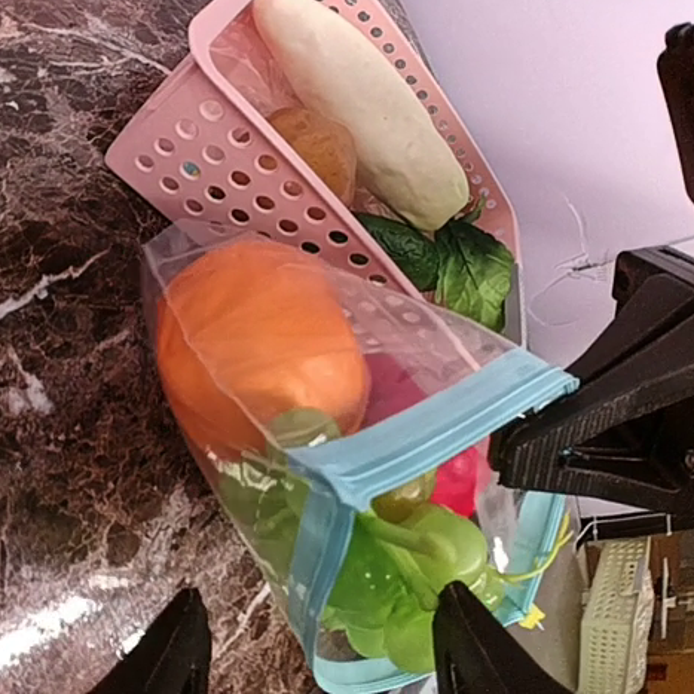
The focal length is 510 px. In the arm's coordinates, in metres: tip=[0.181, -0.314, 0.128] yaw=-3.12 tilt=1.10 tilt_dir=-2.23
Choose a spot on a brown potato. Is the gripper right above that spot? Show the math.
Brown potato: at (321, 140)
Going straight down, the gripper lands at: (307, 607)
Error right in the picture ≈ 0.066 m
Error up in the picture ≈ 0.189 m
Picture right, in the arm's axes = (cos(yaw), sin(yaw)) = (cos(-3.12), sin(-3.12)) = (-1.000, -0.022)
Picture up, in the arm's axes = (-sin(yaw), cos(yaw)) = (0.022, -1.000)
Move = error right × picture right + error up × picture up = 0.066 × (-1.000, -0.022) + 0.189 × (0.022, -1.000) = (-0.062, -0.190) m
Target = tip + move = (0.181, -0.314) + (-0.062, -0.190) = (0.119, -0.504) m
Distance to move = √((-0.062)² + (-0.190)²) = 0.200 m
Lined up (within 0.02 m)? 0.200 ≥ 0.02, so no
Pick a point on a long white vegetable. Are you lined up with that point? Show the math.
Long white vegetable: at (342, 78)
Going straight down, the gripper lands at: (307, 607)
Error right in the picture ≈ 0.090 m
Error up in the picture ≈ 0.258 m
Picture right, in the arm's axes = (cos(yaw), sin(yaw)) = (cos(-3.12), sin(-3.12)) = (-1.000, -0.022)
Picture up, in the arm's axes = (-sin(yaw), cos(yaw)) = (0.022, -1.000)
Move = error right × picture right + error up × picture up = 0.090 × (-1.000, -0.022) + 0.258 × (0.022, -1.000) = (-0.084, -0.260) m
Target = tip + move = (0.181, -0.314) + (-0.084, -0.260) = (0.097, -0.574) m
Distance to move = √((-0.084)² + (-0.260)²) = 0.273 m
Lined up (within 0.02 m)? 0.273 ≥ 0.02, so no
